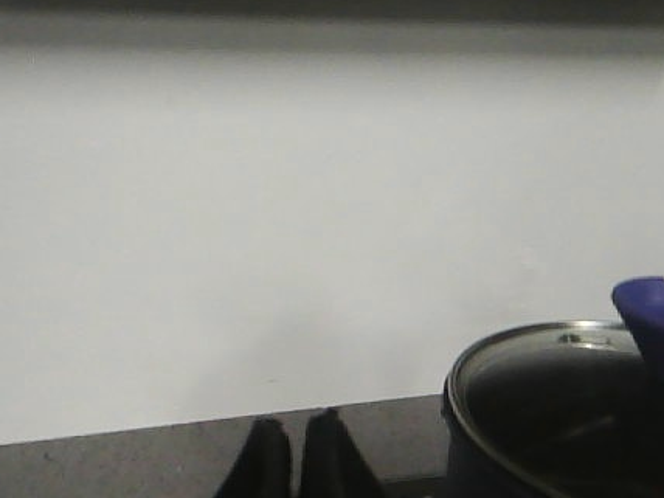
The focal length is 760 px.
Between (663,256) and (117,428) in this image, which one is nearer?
(117,428)

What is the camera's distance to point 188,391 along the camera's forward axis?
530 millimetres

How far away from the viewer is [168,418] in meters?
0.53

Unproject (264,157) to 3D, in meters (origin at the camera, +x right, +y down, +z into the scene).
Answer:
(-0.043, -0.058, 0.486)

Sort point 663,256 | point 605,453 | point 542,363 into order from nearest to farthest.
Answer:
1. point 605,453
2. point 542,363
3. point 663,256

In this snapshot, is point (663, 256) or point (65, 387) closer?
point (65, 387)

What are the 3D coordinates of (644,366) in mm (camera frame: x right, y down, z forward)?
(122, 46, 306)

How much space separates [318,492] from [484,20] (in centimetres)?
46.5

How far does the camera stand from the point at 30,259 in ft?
1.51

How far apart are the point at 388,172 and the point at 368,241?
50 millimetres

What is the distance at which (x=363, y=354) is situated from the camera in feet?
1.86

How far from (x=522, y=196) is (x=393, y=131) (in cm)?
11.5

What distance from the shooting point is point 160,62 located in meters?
0.45

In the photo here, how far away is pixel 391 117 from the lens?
0.51m

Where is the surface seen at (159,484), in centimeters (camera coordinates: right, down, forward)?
(-10.7, 14.6, 47.0)

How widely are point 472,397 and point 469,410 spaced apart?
0.01 meters

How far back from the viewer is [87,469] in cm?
48.0

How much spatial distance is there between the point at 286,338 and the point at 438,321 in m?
0.12

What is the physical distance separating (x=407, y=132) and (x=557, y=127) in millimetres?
114

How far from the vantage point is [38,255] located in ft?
1.51

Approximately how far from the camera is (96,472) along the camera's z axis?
47.7 cm

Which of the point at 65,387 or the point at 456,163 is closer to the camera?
the point at 65,387

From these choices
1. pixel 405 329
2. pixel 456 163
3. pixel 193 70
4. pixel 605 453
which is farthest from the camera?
pixel 405 329
